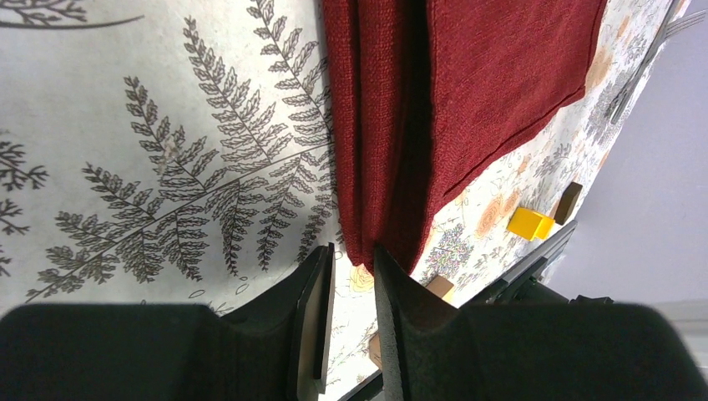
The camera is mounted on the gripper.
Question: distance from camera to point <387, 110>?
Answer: 12.1 cm.

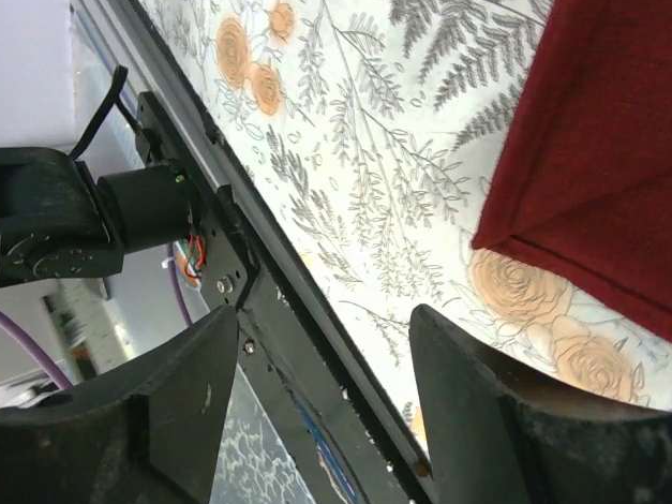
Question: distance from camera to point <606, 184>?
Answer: 13.8 cm.

